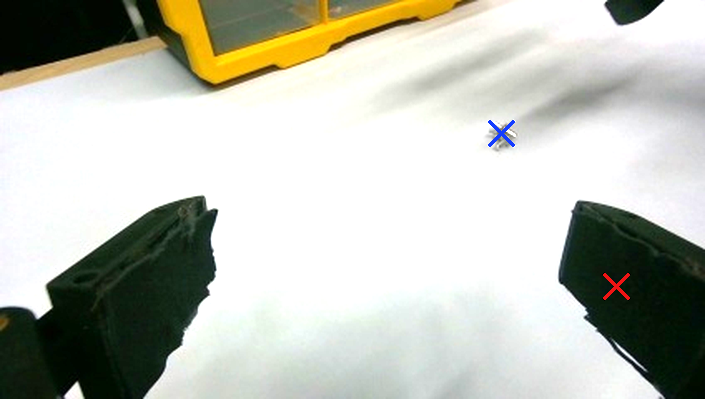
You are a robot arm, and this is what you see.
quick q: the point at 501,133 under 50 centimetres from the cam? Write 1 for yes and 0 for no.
1
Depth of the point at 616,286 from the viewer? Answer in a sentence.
The z-distance from the camera to the point at 616,286 is 7.0 centimetres.
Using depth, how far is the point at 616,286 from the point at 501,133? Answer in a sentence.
distance from the point at 616,286 to the point at 501,133 is roughly 21.8 centimetres
